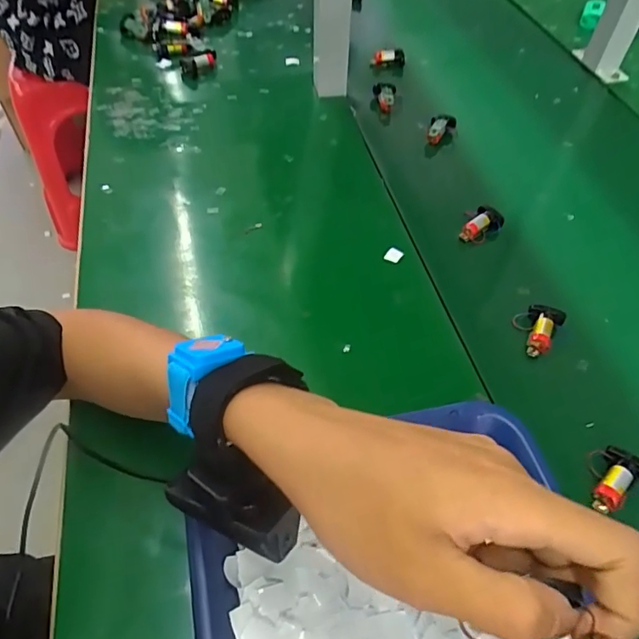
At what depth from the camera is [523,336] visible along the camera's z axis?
48.3 centimetres

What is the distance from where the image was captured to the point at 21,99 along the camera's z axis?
4.084 ft

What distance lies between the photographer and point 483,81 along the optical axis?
0.75m

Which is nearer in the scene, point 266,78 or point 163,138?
point 163,138

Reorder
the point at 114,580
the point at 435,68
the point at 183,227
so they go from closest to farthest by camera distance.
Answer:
the point at 114,580, the point at 183,227, the point at 435,68

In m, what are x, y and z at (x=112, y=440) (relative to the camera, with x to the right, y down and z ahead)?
(-0.131, 0.077, 0.319)

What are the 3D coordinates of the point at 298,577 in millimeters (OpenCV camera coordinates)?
(-13, 165, 322)

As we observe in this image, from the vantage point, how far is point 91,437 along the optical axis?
323mm

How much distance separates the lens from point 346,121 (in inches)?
26.76

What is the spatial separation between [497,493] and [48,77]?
1325mm

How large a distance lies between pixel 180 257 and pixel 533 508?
41.4cm

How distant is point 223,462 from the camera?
0.782 feet

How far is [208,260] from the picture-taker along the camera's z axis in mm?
508

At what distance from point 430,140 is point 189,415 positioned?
553 mm

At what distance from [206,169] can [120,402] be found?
34.4cm

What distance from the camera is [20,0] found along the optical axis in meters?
0.99

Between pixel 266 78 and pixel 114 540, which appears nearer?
pixel 114 540

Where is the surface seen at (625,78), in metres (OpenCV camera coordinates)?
(0.468, -0.368, 0.770)

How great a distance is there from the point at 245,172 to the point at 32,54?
0.82 meters

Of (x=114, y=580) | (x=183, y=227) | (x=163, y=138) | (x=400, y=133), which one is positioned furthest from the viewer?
(x=400, y=133)

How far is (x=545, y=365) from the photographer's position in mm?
468

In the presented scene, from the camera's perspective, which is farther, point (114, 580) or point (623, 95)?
point (623, 95)

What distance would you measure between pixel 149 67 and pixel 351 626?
762mm
